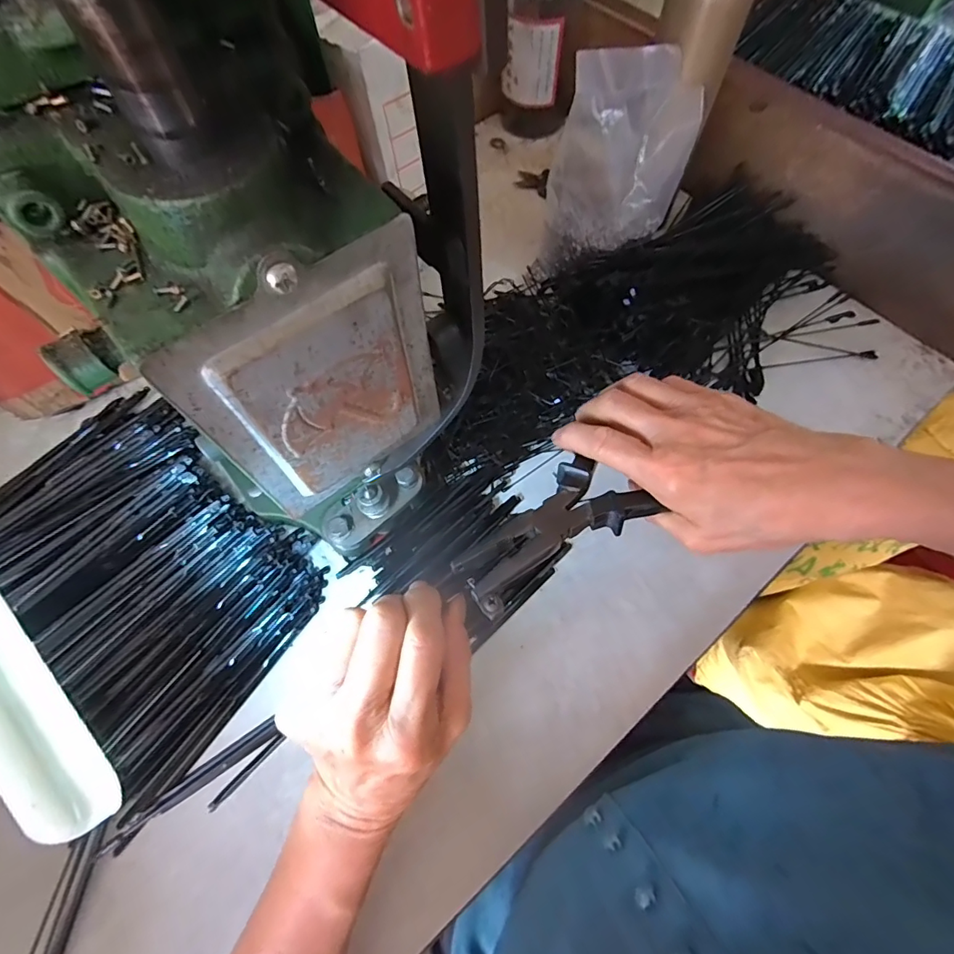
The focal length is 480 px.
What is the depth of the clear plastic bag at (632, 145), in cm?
39.8
